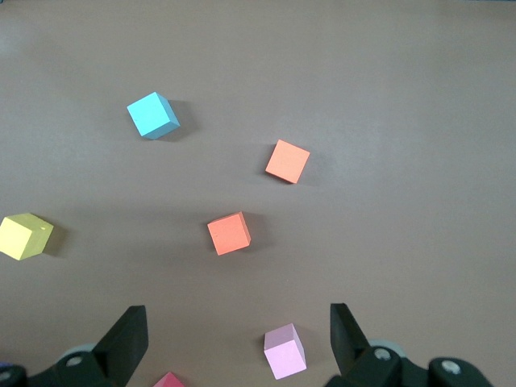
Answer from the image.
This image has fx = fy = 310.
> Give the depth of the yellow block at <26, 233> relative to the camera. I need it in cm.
Approx. 56.9 cm.
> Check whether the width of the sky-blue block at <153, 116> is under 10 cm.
Yes.
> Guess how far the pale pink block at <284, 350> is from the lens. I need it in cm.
Approx. 55.7 cm.
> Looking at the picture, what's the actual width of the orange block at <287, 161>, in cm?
Approx. 5.8 cm.
